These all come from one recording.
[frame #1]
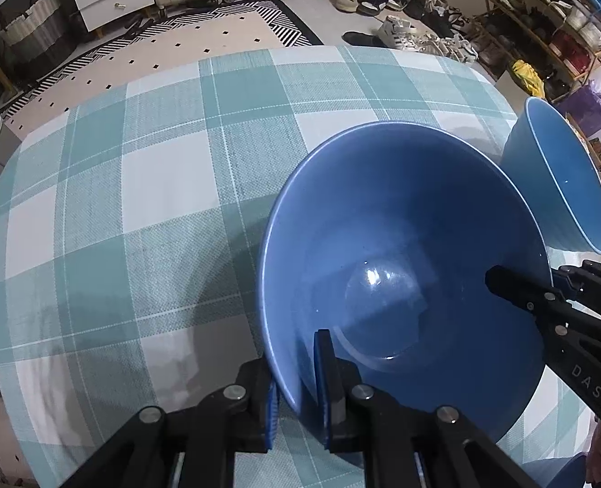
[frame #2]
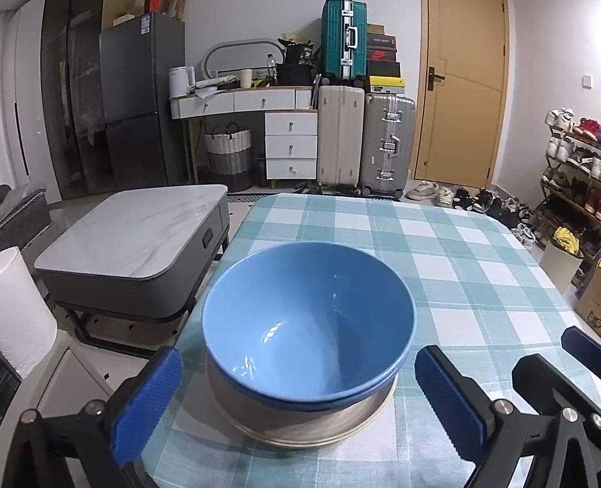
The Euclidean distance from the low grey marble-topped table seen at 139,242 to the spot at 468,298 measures 78.4 centimetres.
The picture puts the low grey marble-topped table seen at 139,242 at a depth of 68.0 centimetres.
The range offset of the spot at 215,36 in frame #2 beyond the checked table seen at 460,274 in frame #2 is 127.1 centimetres.
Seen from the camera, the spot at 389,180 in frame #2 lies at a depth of 184.2 centimetres.
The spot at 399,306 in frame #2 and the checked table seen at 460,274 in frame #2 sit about 30.5 centimetres from each other.
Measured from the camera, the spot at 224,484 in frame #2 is 16.6 centimetres away.
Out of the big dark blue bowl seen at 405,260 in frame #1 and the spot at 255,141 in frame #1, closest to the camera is the big dark blue bowl seen at 405,260 in frame #1.
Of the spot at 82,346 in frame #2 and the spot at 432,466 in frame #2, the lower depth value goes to the spot at 432,466 in frame #2.
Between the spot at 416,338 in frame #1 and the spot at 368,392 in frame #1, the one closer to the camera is the spot at 368,392 in frame #1.
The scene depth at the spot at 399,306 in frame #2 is 21.6 centimetres.
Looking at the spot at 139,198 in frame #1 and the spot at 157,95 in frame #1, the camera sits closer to the spot at 139,198 in frame #1.
